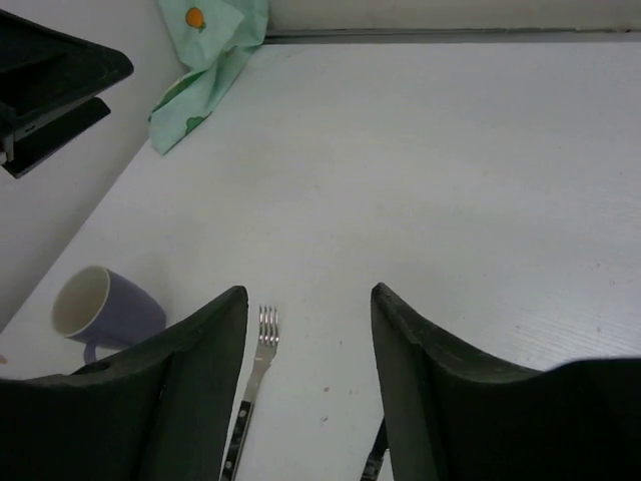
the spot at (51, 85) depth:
0.204 metres
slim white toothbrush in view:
no
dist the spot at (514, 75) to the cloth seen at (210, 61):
0.497 metres
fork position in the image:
(255, 371)
